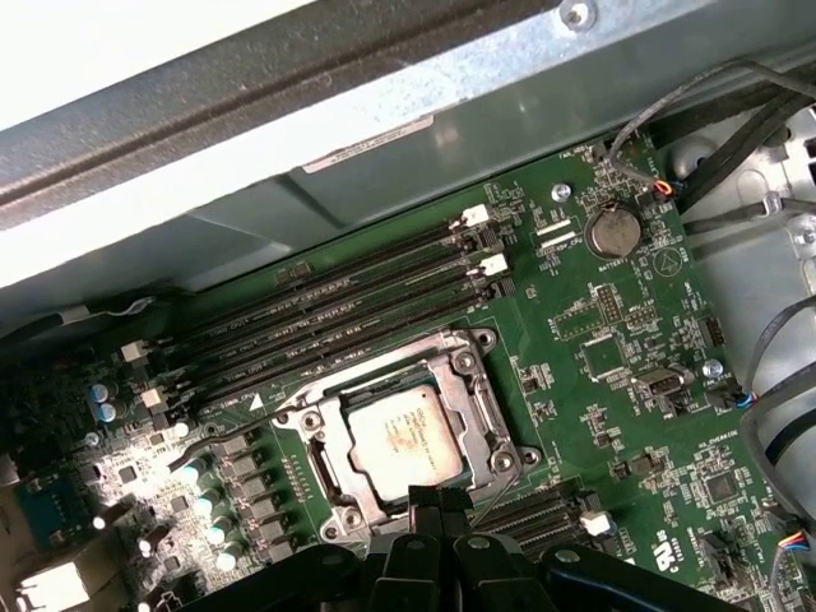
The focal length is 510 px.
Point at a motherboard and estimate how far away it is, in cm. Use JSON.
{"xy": [511, 341], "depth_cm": 21.7}
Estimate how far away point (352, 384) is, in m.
0.217
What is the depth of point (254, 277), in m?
0.216
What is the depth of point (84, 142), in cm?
6.5
